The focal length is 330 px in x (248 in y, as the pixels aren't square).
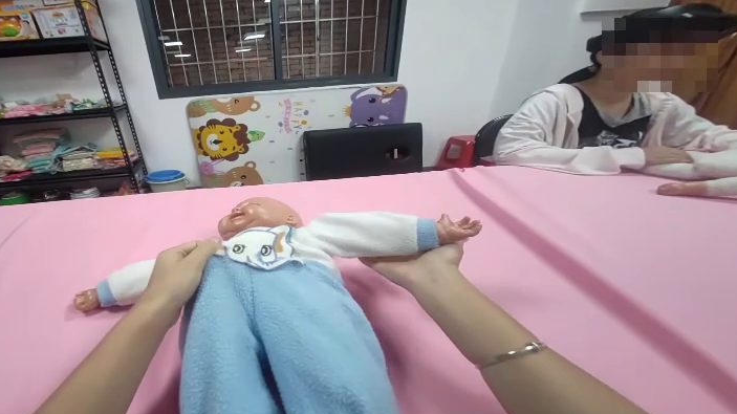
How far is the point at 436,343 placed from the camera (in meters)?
0.400

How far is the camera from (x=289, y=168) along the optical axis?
2374mm

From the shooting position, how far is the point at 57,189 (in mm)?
1762

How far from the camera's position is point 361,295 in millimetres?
457

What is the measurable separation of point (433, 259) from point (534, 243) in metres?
0.323

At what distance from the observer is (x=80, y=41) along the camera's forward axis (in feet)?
4.052

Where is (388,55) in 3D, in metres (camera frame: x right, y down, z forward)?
(0.127, -1.410, 2.477)

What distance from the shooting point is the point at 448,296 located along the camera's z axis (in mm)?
349

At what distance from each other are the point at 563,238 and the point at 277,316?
21.33 inches

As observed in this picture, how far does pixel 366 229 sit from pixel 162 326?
0.816 feet

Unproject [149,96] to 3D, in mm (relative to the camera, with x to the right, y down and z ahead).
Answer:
(-1356, -950, 1784)

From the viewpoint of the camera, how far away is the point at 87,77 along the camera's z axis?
5.293 ft

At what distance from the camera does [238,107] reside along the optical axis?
2.013m

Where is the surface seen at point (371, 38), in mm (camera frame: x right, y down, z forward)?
(22, -1708, 2647)

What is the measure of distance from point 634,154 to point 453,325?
3.321 feet

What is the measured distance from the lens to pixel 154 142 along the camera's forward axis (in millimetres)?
1957

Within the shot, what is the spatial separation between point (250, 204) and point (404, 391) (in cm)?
31.7

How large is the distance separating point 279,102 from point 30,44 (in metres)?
1.509
